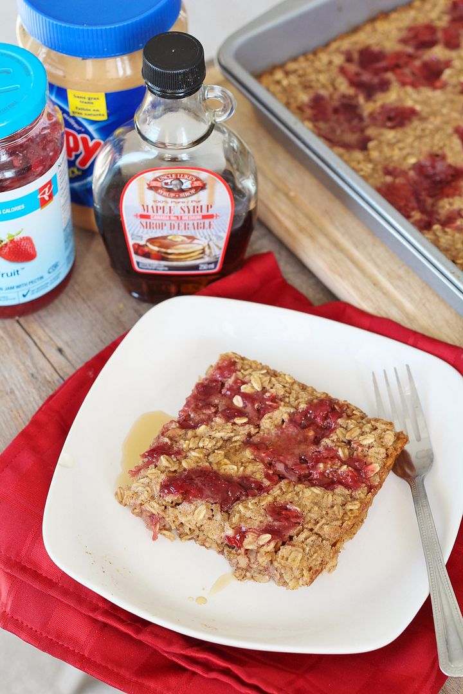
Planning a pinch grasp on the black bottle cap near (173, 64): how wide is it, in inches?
1.2

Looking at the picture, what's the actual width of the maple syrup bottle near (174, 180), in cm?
8.3

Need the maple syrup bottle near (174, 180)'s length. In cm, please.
13.5

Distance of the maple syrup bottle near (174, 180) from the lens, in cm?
62.5

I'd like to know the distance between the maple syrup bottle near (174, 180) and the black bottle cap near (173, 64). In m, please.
0.068

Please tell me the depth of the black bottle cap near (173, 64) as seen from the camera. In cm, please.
57.6

